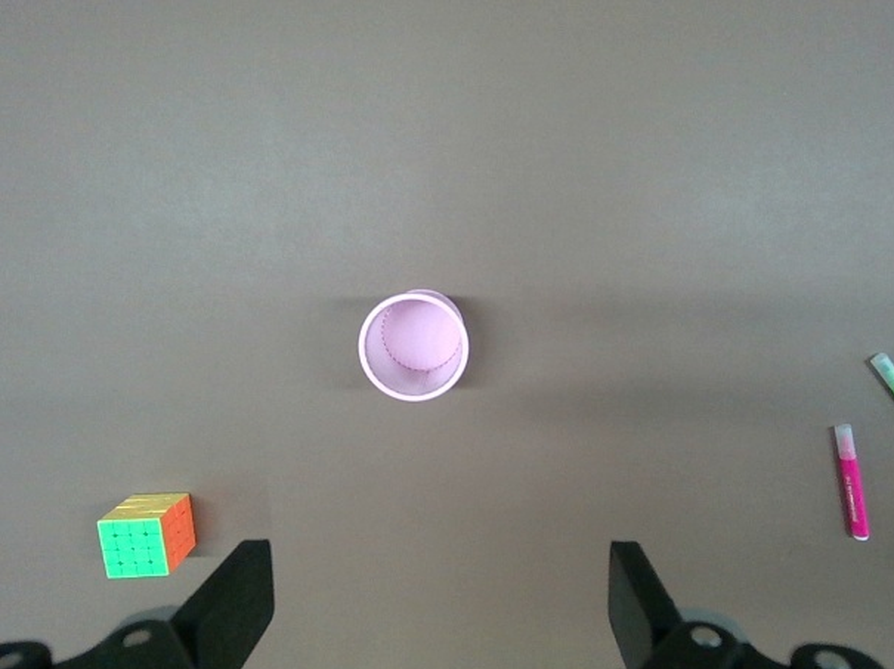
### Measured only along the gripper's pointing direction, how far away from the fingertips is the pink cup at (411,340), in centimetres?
39.5 centimetres

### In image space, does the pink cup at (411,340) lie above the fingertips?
yes

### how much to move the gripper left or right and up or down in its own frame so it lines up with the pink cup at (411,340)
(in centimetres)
5.4 centimetres left, 4.7 centimetres up

